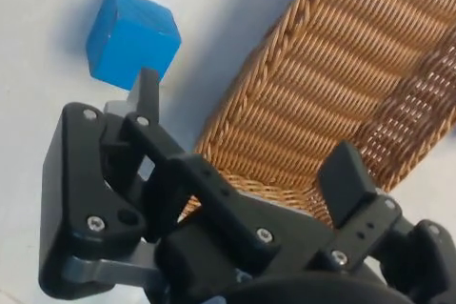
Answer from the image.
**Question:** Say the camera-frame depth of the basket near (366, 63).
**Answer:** 0.482 metres

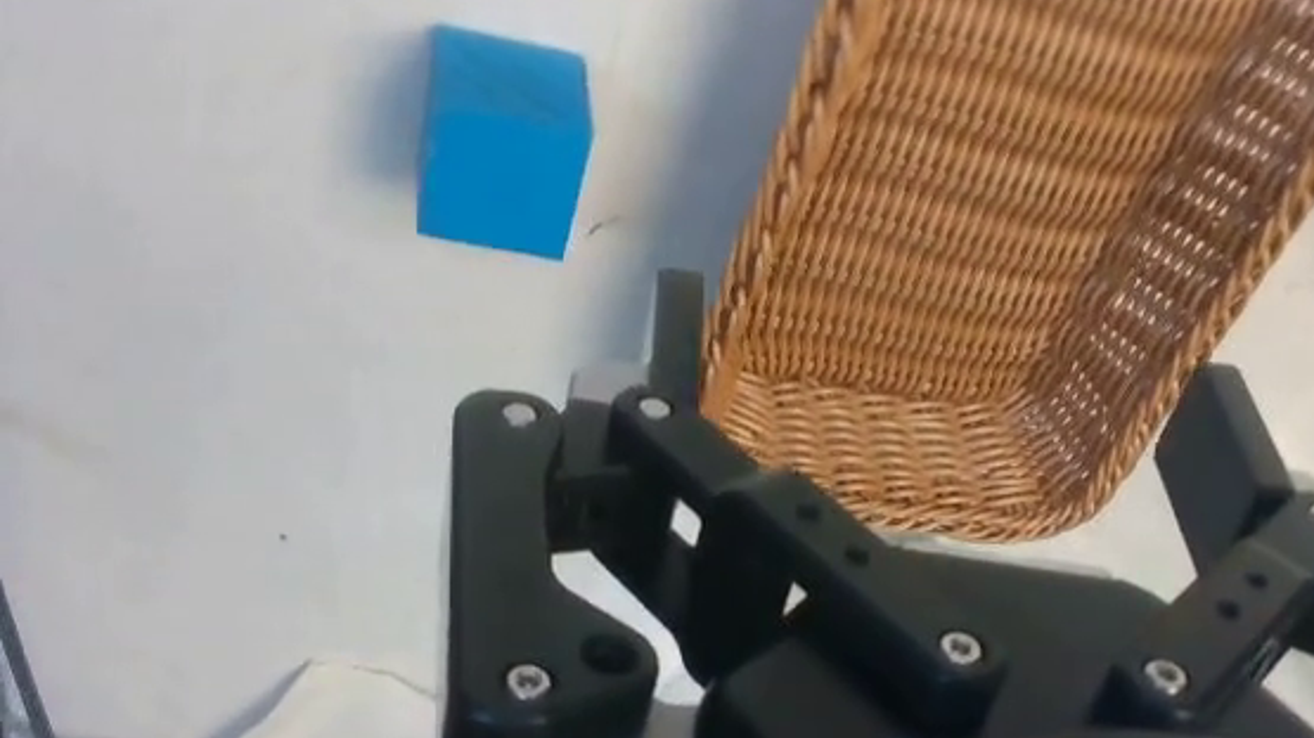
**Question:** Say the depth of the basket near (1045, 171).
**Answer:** 0.528 metres

